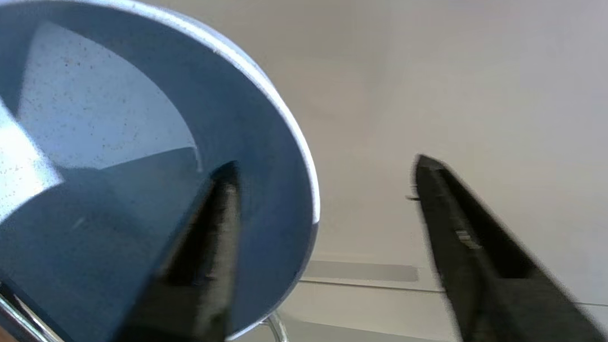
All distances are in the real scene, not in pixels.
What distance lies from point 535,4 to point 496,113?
0.053 metres

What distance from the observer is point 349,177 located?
0.260 metres

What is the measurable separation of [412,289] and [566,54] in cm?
21.7

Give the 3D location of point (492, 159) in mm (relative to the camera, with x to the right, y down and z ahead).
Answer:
(108, -6, 213)

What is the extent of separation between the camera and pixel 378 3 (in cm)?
18.1

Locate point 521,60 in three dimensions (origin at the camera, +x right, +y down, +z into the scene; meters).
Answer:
(0.101, -0.052, 0.175)

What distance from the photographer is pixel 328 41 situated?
202mm

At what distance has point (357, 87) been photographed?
21.3cm

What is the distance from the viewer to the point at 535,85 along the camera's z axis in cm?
18.0

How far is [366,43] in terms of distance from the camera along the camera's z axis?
0.195 m

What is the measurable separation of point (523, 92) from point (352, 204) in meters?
0.135

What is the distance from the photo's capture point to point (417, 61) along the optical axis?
192 mm

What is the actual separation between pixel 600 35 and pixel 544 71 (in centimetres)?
2.4

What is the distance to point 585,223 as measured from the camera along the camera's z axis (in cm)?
21.8

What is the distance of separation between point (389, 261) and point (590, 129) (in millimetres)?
170

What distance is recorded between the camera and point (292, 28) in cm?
20.4

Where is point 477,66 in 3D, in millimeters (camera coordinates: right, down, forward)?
(85, -51, 184)

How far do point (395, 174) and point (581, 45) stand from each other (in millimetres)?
117
